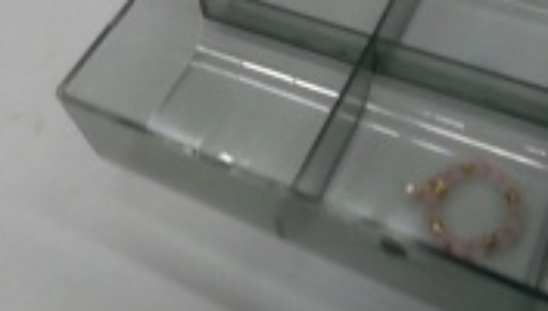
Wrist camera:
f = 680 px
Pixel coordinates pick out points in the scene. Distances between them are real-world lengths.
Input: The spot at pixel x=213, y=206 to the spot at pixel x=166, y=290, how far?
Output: Close to 1.1 in.
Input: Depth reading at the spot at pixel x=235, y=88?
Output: Roughly 8.5 in.
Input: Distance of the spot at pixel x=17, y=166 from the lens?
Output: I'd estimate 8.4 in.
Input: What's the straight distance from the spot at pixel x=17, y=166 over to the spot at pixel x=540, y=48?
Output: About 6.7 in, straight-line.
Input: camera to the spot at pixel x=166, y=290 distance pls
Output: 7.4 in.
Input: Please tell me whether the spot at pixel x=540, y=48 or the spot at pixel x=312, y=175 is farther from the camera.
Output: That would be the spot at pixel x=540, y=48.
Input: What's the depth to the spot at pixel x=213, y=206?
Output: Around 7.8 in.
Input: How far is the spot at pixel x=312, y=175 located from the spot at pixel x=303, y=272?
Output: That's roughly 1.0 in.
